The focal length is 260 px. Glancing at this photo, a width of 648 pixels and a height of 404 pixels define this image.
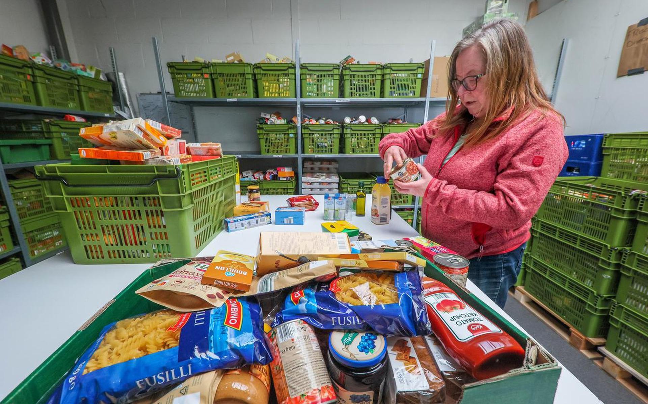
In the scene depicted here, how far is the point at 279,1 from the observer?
2.77 metres

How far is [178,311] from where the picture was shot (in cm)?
46

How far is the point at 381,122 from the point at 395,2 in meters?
1.26

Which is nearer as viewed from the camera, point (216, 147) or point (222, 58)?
point (216, 147)

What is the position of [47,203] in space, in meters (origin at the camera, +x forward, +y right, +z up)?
(2.24, -2.40, -0.01)

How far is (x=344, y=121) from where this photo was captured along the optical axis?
264cm

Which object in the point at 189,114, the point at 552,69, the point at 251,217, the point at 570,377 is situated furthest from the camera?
the point at 189,114

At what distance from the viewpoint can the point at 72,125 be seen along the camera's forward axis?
224cm

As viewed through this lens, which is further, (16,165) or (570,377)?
(16,165)

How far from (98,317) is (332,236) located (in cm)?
48

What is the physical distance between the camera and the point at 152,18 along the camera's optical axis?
2.79 meters

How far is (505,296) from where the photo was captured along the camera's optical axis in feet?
3.57

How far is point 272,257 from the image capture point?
0.58m

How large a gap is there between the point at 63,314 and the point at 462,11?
3.92 metres

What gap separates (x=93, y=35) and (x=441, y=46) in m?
3.85

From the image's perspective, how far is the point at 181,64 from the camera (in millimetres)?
2342

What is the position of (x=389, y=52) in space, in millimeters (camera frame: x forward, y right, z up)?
(2961, 748, 1719)

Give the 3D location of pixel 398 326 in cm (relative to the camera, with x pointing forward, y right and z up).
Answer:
(43, 12, -21)

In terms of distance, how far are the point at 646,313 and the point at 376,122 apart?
2195 millimetres

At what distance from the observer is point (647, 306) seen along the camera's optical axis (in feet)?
4.38

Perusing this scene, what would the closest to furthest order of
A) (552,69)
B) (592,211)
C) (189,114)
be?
1. (592,211)
2. (552,69)
3. (189,114)

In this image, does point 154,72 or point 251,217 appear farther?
point 154,72

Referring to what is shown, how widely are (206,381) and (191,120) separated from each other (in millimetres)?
3314
